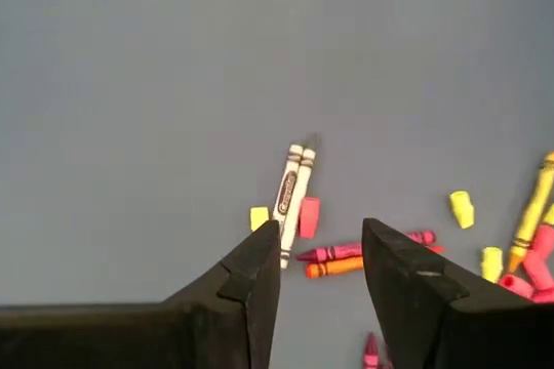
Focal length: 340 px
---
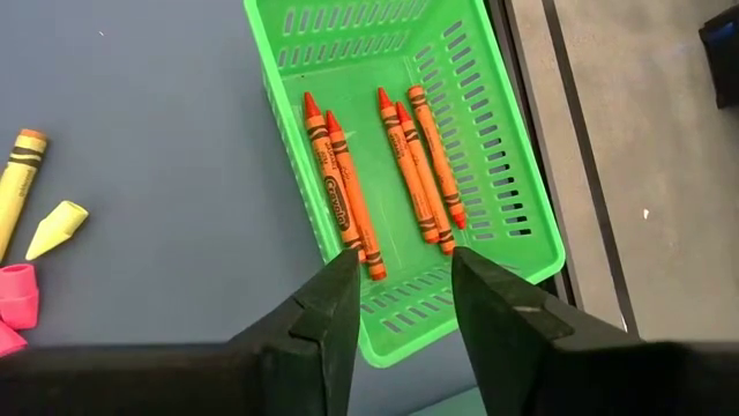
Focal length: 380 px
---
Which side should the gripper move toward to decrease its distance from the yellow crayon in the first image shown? right
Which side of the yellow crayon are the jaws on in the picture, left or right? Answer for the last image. right
